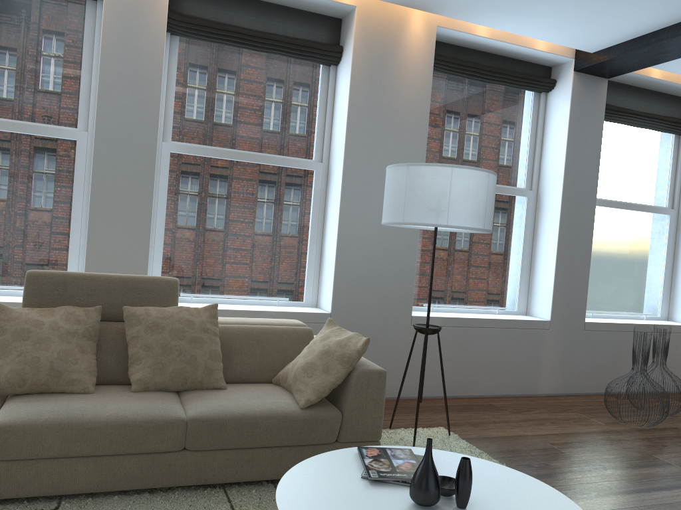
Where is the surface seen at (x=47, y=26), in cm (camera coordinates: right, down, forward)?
(-200, -157, 403)

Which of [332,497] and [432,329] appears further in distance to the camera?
[432,329]

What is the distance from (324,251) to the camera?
15.5 ft

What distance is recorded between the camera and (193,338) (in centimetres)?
312

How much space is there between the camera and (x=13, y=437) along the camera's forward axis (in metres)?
2.44

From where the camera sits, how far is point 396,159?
15.2 ft

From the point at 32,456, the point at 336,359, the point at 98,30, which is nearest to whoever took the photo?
the point at 32,456

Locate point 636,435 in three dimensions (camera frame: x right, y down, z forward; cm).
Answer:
(214, 131, 427)

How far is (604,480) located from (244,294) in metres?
2.74

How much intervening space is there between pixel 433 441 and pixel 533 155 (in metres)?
3.05

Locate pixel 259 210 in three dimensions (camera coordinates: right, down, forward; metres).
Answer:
(-0.63, -0.34, 4.59)

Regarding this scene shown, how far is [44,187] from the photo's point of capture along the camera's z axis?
4.05 metres

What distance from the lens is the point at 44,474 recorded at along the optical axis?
2493mm

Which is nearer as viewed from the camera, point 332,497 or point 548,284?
point 332,497

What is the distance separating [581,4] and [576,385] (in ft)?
10.7

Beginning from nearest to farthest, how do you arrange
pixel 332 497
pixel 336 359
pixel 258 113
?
pixel 332 497 → pixel 336 359 → pixel 258 113

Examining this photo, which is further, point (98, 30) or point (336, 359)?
point (98, 30)

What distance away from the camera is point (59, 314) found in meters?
3.00

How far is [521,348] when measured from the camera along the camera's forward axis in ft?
16.9

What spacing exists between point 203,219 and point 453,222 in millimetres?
1976

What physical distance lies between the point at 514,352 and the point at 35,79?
169 inches

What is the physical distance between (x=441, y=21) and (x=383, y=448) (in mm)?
3595

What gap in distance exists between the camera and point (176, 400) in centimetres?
291
